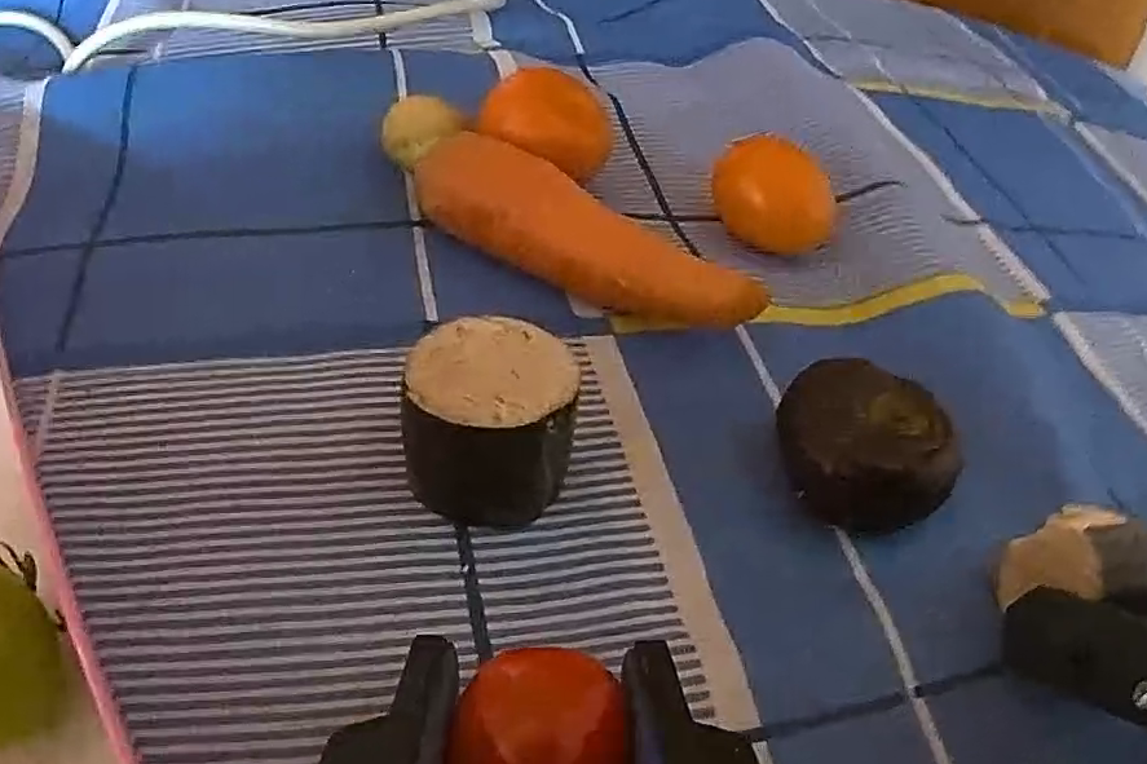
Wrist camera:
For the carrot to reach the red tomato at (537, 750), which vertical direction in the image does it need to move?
Down.

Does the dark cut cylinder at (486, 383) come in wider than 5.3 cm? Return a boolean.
False

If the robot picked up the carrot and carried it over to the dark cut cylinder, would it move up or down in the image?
Down.

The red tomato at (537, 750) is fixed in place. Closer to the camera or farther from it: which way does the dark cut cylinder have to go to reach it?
Closer.

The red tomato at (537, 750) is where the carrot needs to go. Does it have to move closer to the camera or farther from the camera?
Closer.

